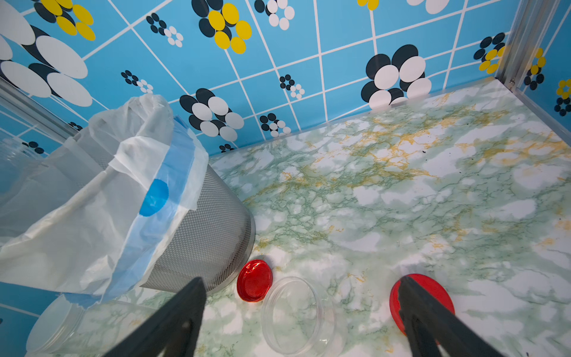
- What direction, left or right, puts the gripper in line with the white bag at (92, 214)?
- left
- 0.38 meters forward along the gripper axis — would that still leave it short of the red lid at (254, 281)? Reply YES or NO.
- NO
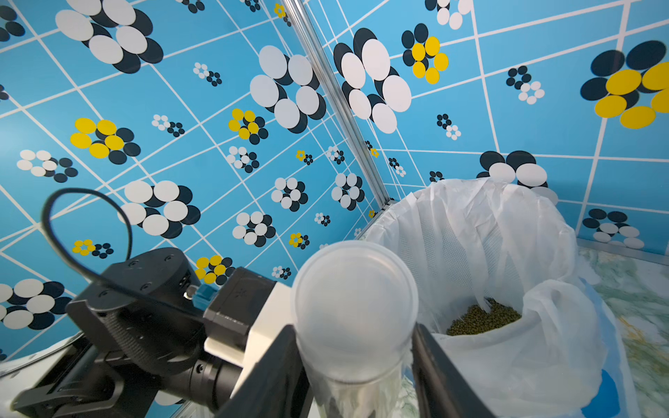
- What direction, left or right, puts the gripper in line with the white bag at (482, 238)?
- right
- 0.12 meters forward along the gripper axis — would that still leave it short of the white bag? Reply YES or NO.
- YES
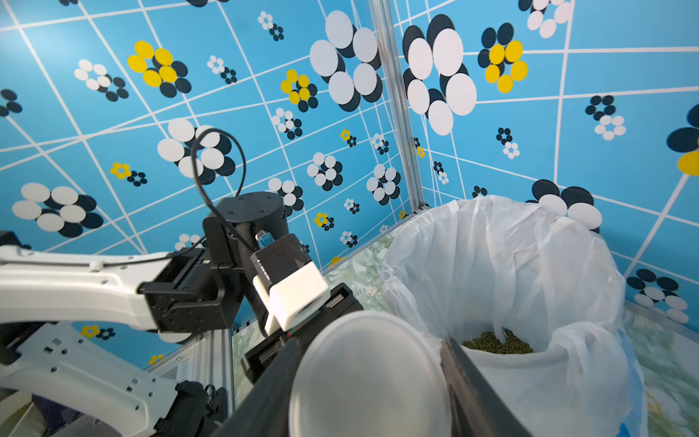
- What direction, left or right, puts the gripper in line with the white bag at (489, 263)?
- right
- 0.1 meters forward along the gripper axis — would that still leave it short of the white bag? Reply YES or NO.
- YES
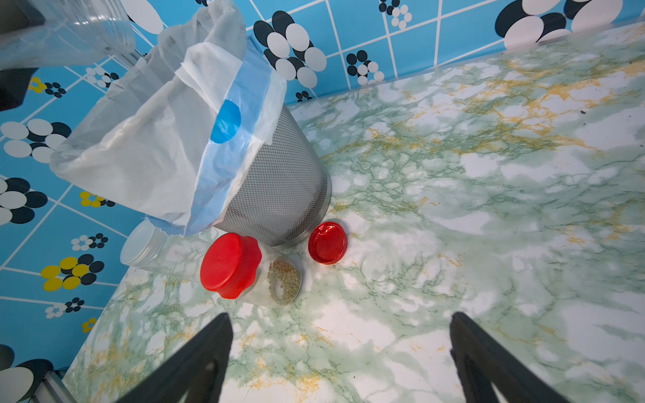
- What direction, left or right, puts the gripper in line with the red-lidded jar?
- left
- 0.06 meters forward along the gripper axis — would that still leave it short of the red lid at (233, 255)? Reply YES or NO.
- YES
